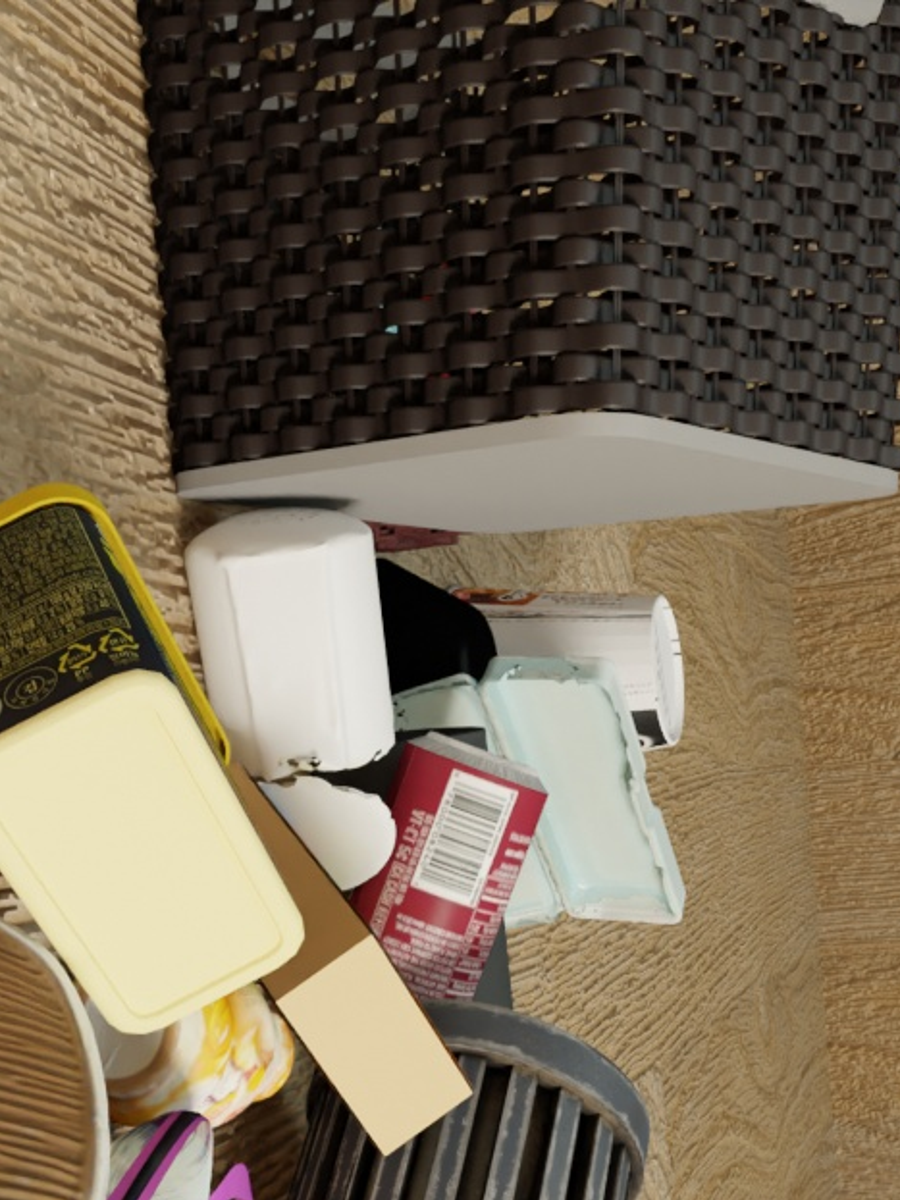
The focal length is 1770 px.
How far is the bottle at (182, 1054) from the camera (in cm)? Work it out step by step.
Endpoints: (98, 1051), (295, 1051)
True size ~ 6.9 cm
Size in pixels = 295 - 98 = 197 px
Distance = focal length * true size / size in pixels = 1770 * 6.9 / 197 = 62.0 cm
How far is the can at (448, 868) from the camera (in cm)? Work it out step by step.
Endpoints: (492, 755), (412, 992)
True size ~ 10.5 cm
Size in pixels = sqrt((492 - 412)**2 + (992 - 755)**2) = 250 px
Distance = focal length * true size / size in pixels = 1770 * 10.5 / 250 = 74.3 cm
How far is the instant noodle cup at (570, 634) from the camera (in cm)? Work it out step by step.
Endpoints: (455, 594), (670, 603)
True size ~ 12.5 cm
Size in pixels = sqrt((670 - 455)**2 + (603 - 594)**2) = 215 px
Distance = focal length * true size / size in pixels = 1770 * 12.5 / 215 = 102.9 cm
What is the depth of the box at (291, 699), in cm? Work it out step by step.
Endpoints: (296, 508), (342, 889)
True size ~ 15.5 cm
Size in pixels = sqrt((342 - 296)**2 + (889 - 508)**2) = 384 px
Distance = focal length * true size / size in pixels = 1770 * 15.5 / 384 = 71.4 cm
